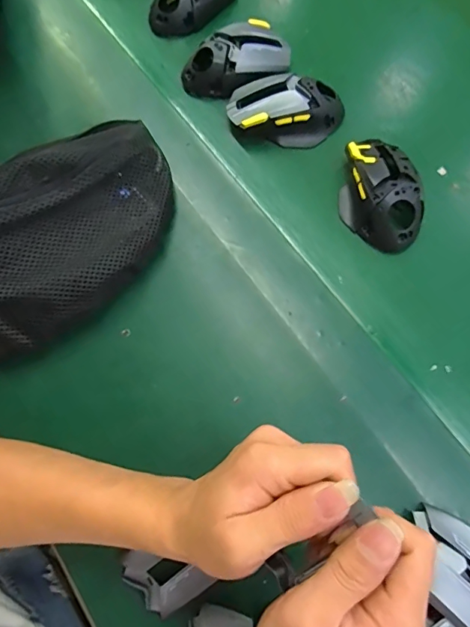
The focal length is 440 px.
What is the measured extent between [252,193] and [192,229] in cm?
7.3

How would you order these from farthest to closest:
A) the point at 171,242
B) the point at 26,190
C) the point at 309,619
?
the point at 171,242 > the point at 26,190 > the point at 309,619

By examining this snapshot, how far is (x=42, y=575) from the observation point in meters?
0.420

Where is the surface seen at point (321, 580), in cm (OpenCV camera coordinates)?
(4.1, 12.6, 20.7)

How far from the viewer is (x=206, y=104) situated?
0.481 meters

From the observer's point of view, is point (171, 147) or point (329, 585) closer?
point (329, 585)

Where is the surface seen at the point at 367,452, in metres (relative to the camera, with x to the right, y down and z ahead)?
(0.106, 0.112, 0.355)

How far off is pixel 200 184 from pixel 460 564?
37.7cm

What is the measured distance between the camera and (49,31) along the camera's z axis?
50.1 cm

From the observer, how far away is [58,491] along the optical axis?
274 mm

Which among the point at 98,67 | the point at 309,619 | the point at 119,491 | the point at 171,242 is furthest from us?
the point at 98,67

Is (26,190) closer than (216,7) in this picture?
Yes

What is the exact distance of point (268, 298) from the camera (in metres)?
0.393

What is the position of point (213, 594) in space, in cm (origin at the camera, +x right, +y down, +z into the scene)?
(-1.5, 19.9, 31.3)

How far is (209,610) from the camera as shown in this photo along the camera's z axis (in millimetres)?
309

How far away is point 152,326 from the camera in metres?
0.392

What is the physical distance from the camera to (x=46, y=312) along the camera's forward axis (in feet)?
1.175

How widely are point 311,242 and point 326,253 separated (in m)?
0.018

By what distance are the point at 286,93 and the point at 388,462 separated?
35.2 cm

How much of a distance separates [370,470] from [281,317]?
144 mm

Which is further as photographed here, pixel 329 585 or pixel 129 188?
pixel 129 188

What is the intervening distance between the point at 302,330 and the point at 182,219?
156 mm

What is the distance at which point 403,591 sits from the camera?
20.0 centimetres
